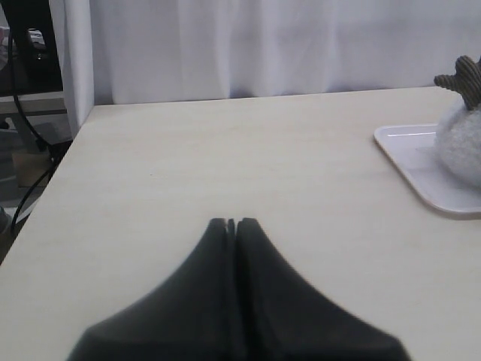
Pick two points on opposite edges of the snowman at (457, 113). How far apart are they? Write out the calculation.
Actual size ≈ 13.6 cm
Opposite edges: (457, 59), (457, 177)
Size in pixels = 177 - 59 = 118 px
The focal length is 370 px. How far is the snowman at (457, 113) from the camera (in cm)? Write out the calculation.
Depth = focal length * actual size / size in pixels = 370 * 13.6 / 118 = 42.6 cm
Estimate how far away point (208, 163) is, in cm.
51.0
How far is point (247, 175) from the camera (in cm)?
48.1
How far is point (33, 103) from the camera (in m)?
0.748
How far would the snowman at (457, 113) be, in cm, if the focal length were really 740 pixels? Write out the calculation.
Depth = focal length * actual size / size in pixels = 740 * 13.6 / 118 = 85.3 cm
